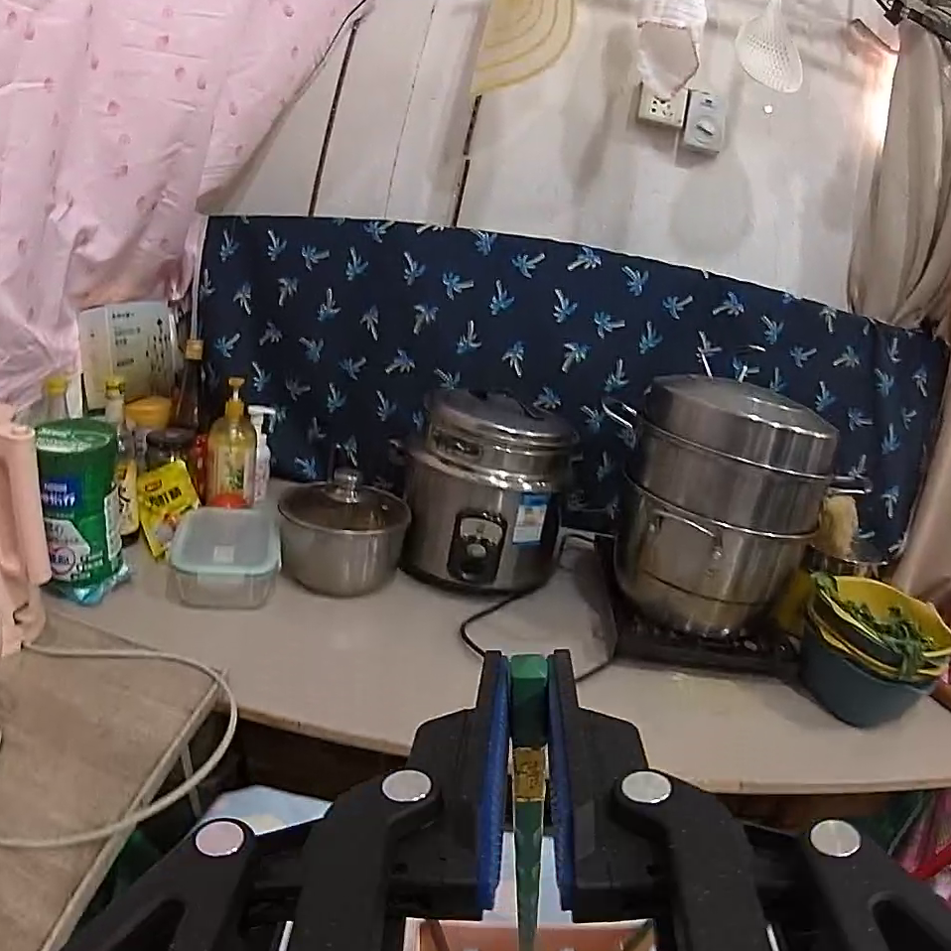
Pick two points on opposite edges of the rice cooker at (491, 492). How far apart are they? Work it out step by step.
True size ~ 22.1 cm
Edges: (408, 478), (563, 505)
Size in the image = sqrt((563 - 408)**2 + (505 - 478)**2) = 157 px
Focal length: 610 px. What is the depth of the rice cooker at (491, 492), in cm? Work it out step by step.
Distance from the camera = focal length * true size / size in the image = 610 * 22.1 / 157 = 85.9 cm
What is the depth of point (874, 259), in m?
1.02
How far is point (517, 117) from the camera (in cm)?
98.1
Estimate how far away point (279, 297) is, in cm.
99.8
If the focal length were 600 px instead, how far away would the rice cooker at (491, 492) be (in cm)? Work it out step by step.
Distance from the camera = focal length * true size / size in the image = 600 * 22.1 / 157 = 84.5 cm
